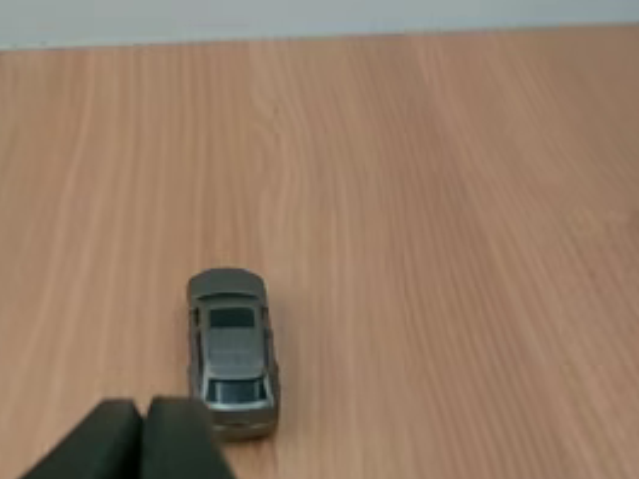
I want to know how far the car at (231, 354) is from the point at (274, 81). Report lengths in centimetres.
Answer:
20.0 cm
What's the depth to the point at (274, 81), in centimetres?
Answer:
44.3 cm
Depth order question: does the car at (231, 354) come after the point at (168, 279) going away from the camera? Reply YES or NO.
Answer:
NO
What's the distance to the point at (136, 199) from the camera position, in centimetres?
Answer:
36.8 cm
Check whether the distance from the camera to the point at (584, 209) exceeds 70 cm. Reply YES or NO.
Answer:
NO
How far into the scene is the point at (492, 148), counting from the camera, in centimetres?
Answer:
40.1 cm
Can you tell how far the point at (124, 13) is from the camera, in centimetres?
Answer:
46.2 cm
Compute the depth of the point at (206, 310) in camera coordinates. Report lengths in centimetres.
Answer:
29.1 cm
